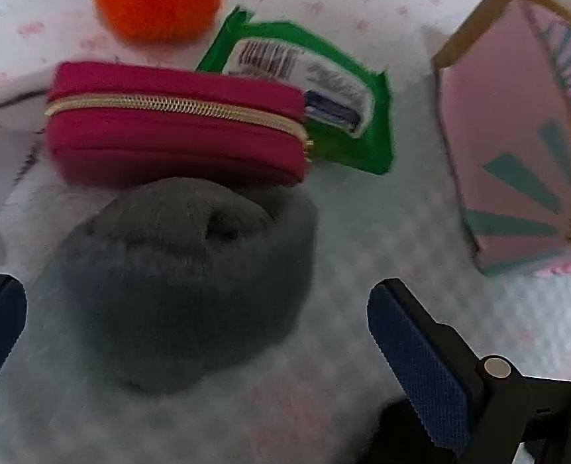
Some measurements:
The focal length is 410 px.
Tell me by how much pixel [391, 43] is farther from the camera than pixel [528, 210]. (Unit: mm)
The depth gap between pixel [528, 210] and the farther pixel [391, 43] is 72 millimeters.
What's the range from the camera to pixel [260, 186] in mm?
From the look of it, pixel [260, 186] is 168 millimeters from the camera.
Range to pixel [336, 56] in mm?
Pixel [336, 56] appears at a camera distance of 204 millimeters.
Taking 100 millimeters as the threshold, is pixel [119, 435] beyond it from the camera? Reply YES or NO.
YES
